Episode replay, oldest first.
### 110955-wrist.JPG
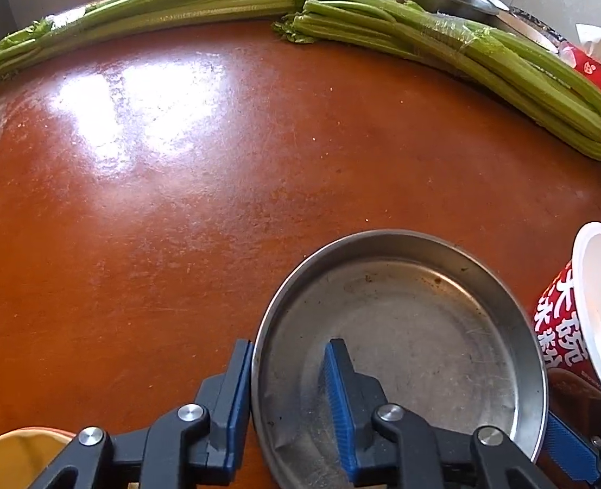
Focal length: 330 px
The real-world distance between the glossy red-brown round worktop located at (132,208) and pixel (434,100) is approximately 24.5 cm.
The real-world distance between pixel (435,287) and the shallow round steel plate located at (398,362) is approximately 4.2 cm.
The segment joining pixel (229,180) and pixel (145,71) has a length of 14.8 cm.
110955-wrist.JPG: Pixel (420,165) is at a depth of 20.6 cm.
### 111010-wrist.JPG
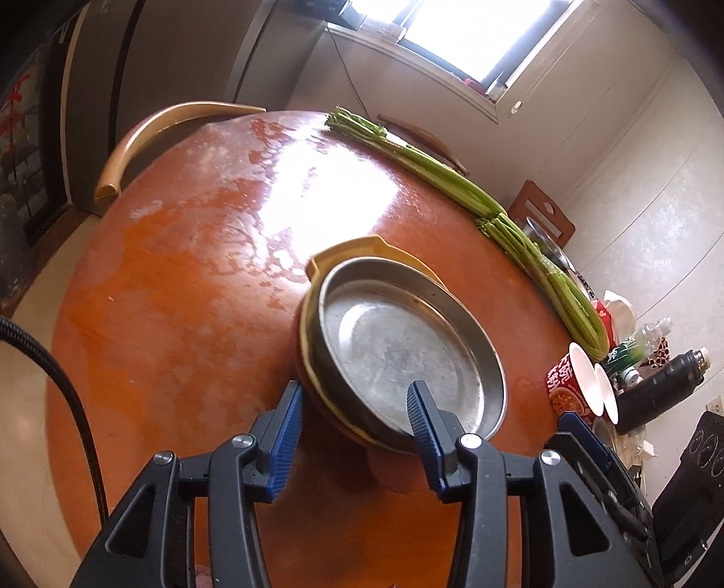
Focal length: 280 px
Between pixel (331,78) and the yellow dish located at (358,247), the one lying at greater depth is pixel (331,78).
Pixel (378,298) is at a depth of 18.5 cm.
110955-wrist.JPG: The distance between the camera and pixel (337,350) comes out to 11.1 cm.
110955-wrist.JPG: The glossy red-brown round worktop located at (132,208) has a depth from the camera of 16.5 cm.
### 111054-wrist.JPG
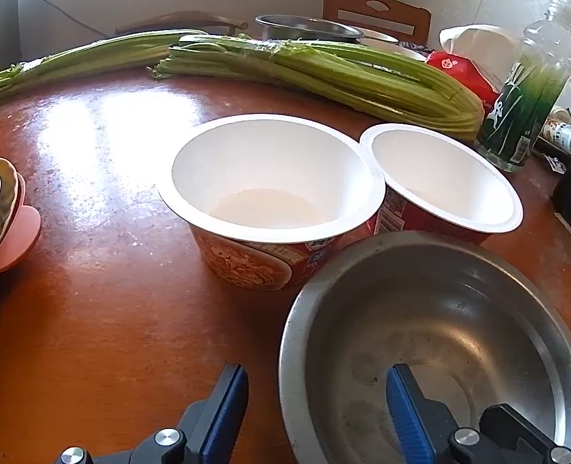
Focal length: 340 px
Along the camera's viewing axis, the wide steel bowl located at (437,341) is 15.1 cm out.
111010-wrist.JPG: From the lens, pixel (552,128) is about 90.7 cm away.
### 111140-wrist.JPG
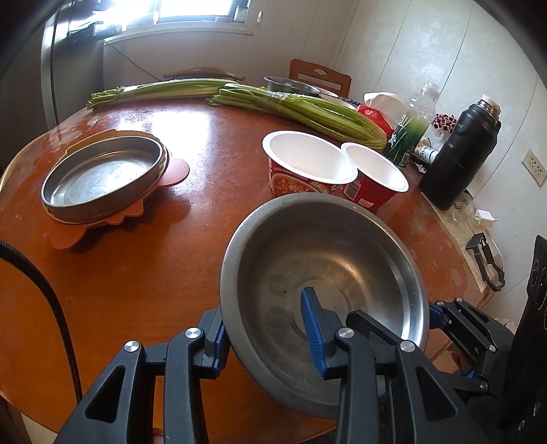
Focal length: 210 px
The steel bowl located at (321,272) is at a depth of 16.3 cm.
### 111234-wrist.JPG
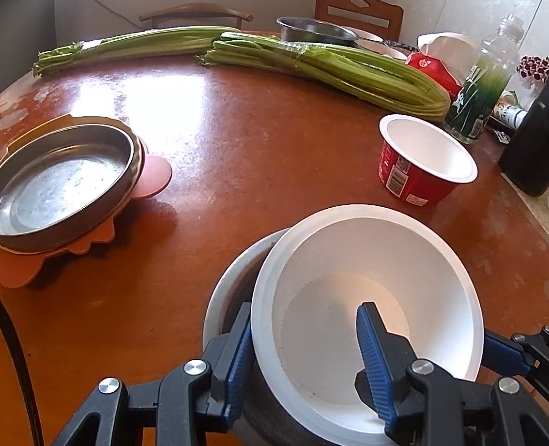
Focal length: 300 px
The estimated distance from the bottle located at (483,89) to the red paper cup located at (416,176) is 25.4 cm.
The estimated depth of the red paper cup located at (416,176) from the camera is 23.7 cm.
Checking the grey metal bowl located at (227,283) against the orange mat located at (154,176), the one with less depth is the grey metal bowl.
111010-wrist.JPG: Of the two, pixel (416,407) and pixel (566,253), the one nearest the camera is pixel (416,407).
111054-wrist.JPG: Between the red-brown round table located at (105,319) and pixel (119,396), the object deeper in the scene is the red-brown round table located at (105,319).
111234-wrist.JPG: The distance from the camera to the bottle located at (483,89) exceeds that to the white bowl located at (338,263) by 17.2 cm.
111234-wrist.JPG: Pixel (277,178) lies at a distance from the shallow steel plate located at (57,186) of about 19.4 cm.
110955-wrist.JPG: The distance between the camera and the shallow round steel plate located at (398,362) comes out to 13.3 cm.
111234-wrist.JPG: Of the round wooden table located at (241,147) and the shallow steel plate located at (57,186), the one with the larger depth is the round wooden table.
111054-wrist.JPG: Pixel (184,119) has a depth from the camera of 30.0 cm.
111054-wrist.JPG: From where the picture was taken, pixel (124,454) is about 6.8 cm away.
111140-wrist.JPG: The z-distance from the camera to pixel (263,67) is 101.3 cm.
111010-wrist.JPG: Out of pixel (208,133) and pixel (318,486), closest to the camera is pixel (318,486).
